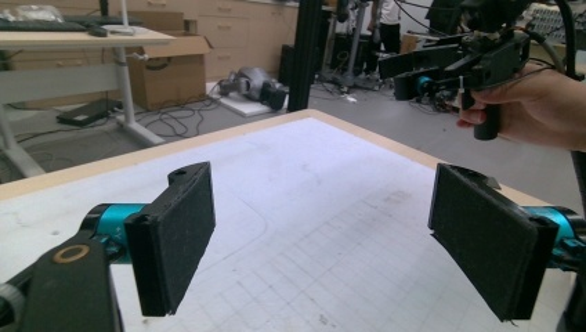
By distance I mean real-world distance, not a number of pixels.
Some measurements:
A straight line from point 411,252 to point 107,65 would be 1.9 m long.
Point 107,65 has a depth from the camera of 1.7 m.
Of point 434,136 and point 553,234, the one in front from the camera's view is point 553,234.
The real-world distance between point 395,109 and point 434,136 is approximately 0.6 m.
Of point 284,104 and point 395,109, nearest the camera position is point 284,104.
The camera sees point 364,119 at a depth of 2.7 m.
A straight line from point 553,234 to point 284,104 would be 2.5 m long.
